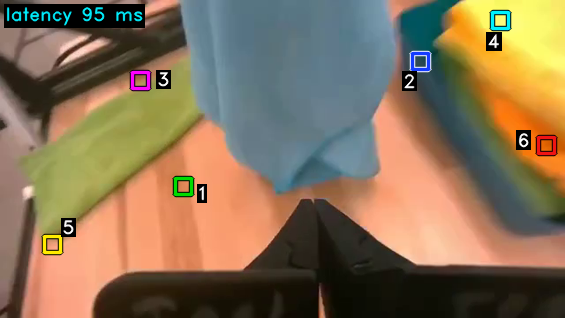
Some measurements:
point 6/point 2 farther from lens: point 2
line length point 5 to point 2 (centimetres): 49.6
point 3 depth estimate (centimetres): 47.6
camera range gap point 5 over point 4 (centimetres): 10.1
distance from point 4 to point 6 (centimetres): 12.5
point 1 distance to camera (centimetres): 36.0
